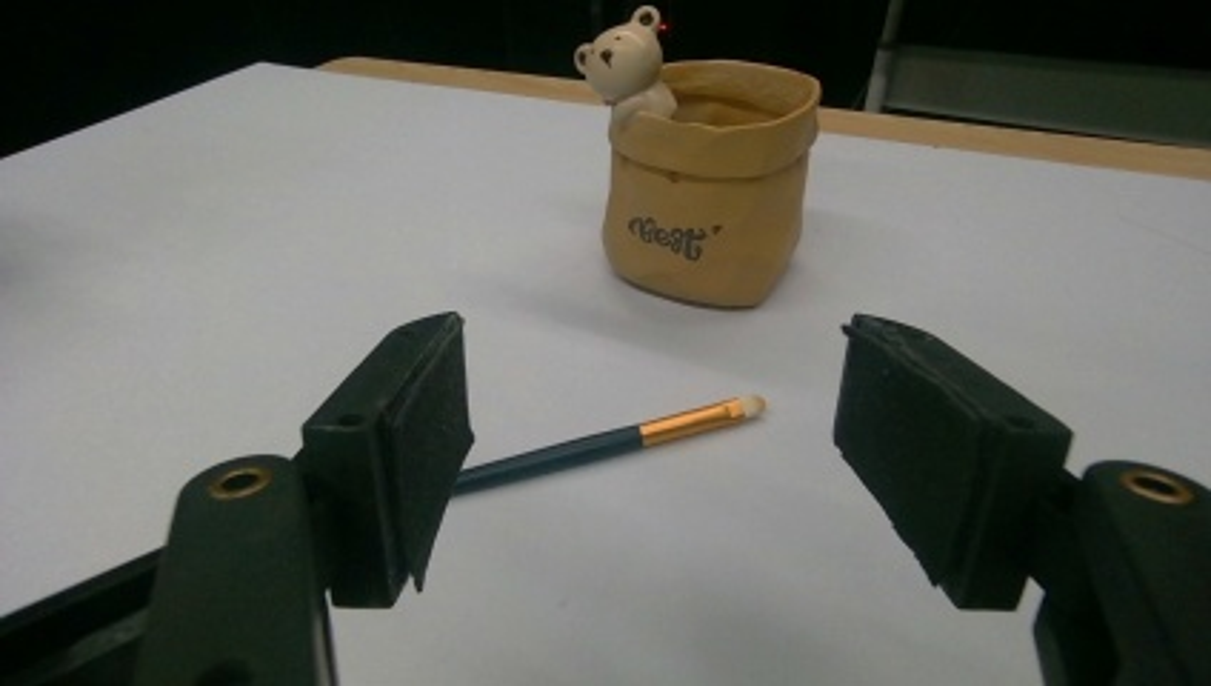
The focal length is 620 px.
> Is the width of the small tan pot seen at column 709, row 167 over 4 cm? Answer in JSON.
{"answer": true}
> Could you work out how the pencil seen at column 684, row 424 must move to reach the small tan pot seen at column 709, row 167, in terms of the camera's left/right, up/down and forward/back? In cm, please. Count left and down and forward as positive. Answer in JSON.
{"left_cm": -1.0, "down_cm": -8.7, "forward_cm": 1.2}
